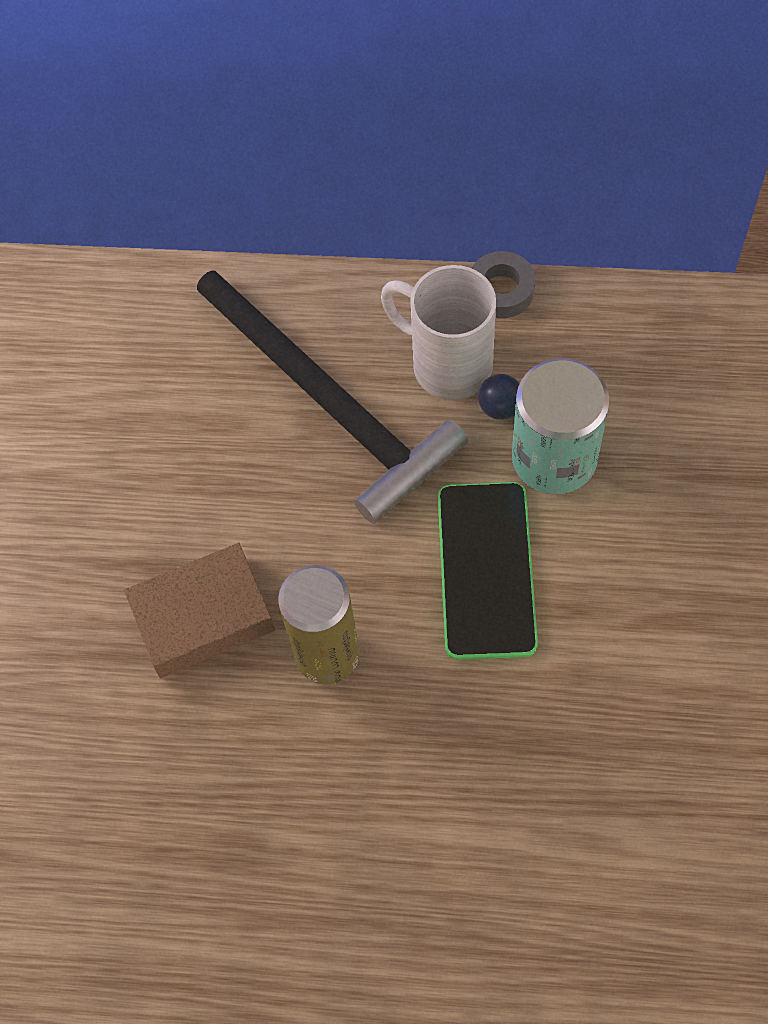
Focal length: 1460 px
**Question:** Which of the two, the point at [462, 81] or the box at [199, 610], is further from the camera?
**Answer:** point at [462, 81]

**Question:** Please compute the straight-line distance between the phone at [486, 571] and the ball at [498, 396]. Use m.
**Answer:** 0.15

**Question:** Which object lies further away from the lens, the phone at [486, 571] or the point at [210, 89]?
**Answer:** point at [210, 89]

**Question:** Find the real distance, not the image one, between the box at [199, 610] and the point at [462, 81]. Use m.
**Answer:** 0.67

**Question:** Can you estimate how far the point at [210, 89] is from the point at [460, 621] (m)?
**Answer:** 0.71

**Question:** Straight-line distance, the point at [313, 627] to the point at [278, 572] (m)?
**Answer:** 0.17

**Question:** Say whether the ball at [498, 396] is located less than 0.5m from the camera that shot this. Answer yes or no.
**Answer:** no

